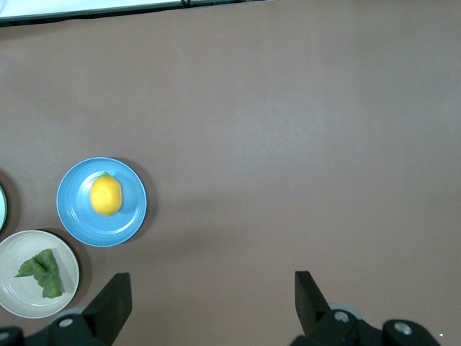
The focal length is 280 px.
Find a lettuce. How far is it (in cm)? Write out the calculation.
Pixel: (43, 272)
Edge pixels: (30, 259), (55, 297)
Size in pixels = √((55 - 30)² + (297 - 259)²) = 45 px
Actual size ≈ 10.0 cm
Distance = focal length · actual size / size in pixels = 280 · 10.0 / 45 = 62.2 cm
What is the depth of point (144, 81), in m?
0.62
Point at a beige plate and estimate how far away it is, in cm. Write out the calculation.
Pixel: (21, 295)
Edge pixels: (39, 231), (39, 318)
Size in pixels = 318 - 231 = 87 px
Actual size ≈ 19.2 cm
Distance = focal length · actual size / size in pixels = 280 · 19.2 / 87 = 61.8 cm
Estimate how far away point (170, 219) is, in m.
0.63
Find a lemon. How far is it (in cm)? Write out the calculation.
Pixel: (106, 194)
Edge pixels: (106, 174), (106, 215)
Size in pixels = 215 - 174 = 41 px
Actual size ≈ 8.8 cm
Distance = focal length · actual size / size in pixels = 280 · 8.8 / 41 = 60.1 cm
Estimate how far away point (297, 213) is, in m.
0.63
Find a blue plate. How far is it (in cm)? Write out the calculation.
Pixel: (133, 217)
Edge pixels: (56, 202), (147, 202)
Size in pixels = 147 - 56 = 91 px
Actual size ≈ 19.7 cm
Distance = focal length · actual size / size in pixels = 280 · 19.7 / 91 = 60.6 cm
